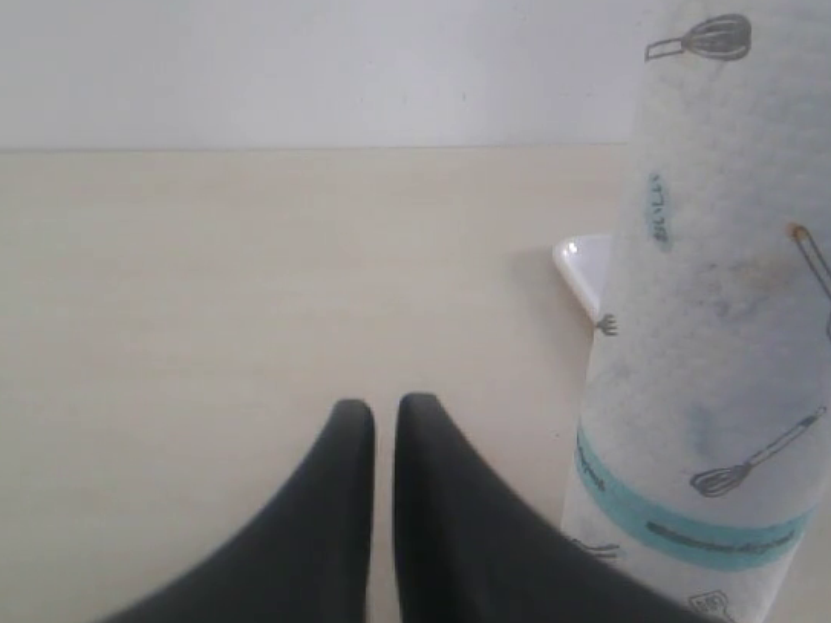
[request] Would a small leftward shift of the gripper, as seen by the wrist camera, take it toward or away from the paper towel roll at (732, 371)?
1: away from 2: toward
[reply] 1: away from
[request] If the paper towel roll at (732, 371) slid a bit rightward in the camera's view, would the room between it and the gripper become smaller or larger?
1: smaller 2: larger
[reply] 2: larger
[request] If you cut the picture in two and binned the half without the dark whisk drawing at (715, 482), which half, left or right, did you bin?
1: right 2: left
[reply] 2: left
